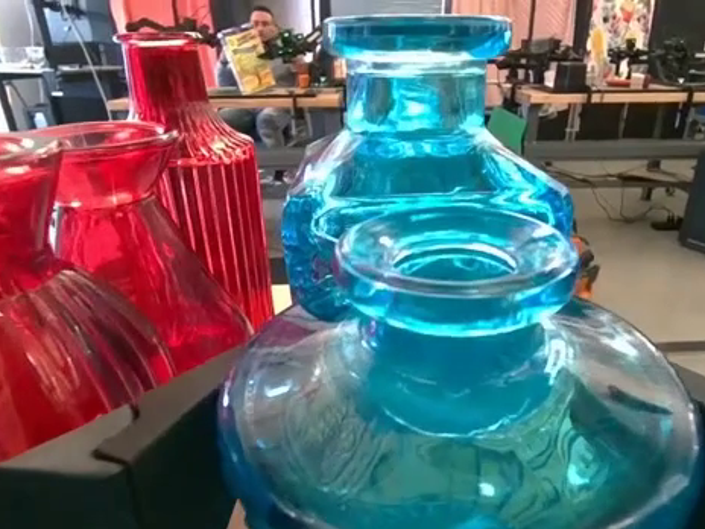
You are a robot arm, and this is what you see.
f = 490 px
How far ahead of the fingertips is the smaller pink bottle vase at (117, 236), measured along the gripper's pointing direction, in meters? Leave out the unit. 0.029
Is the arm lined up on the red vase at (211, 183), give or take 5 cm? Nope.
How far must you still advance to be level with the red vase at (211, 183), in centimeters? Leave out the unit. 8.6
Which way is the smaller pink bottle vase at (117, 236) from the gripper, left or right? left
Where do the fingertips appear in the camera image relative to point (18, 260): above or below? Below.
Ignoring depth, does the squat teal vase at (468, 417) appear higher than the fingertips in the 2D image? Nope.
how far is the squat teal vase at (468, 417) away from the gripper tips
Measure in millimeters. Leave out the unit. 45
